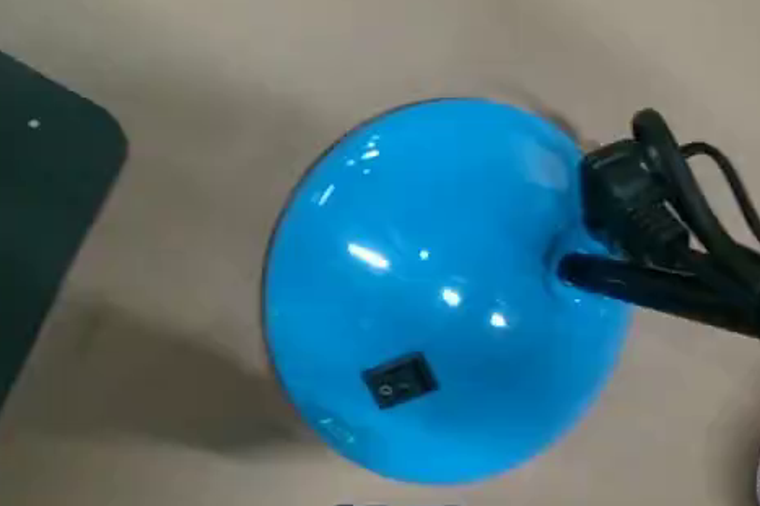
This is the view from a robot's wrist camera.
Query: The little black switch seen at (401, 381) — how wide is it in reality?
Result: Approx. 1.4cm
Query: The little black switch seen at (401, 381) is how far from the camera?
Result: Approx. 19.4cm
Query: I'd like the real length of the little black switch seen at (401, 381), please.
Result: Approx. 2.0cm
